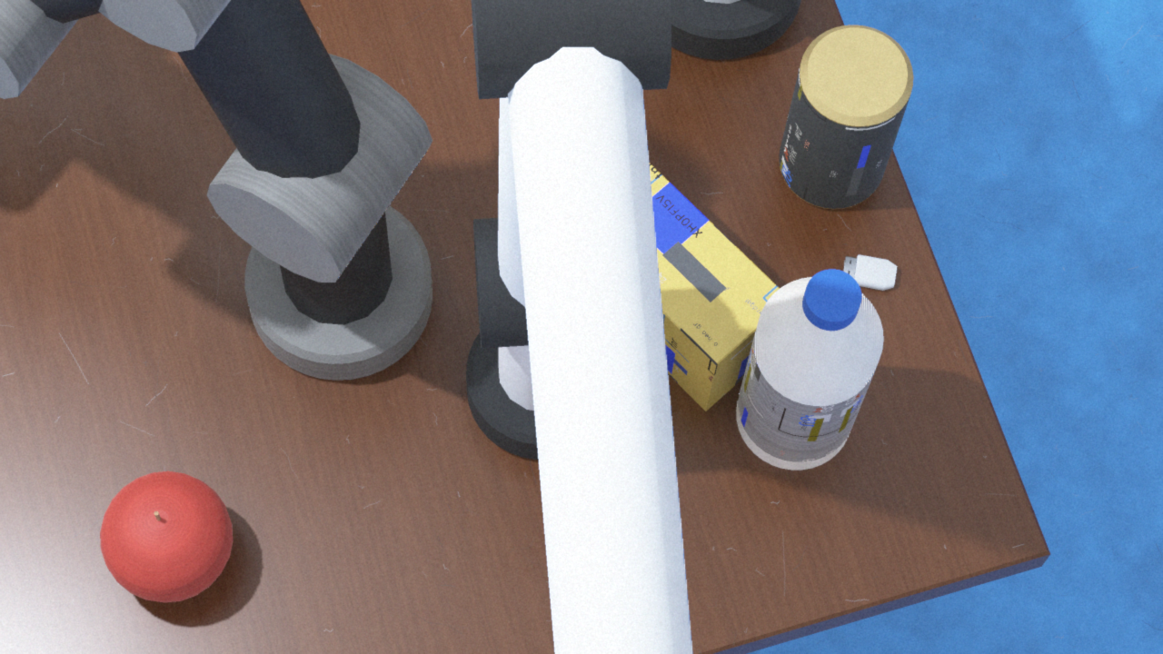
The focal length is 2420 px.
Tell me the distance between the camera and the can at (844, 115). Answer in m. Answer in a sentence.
It's about 1.39 meters away.

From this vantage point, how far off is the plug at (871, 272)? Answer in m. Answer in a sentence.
Its depth is about 1.48 meters.

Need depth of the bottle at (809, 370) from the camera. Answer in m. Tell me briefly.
Depth: 1.30 meters.

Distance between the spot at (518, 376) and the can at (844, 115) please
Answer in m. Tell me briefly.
Roughly 0.24 meters in a straight line.

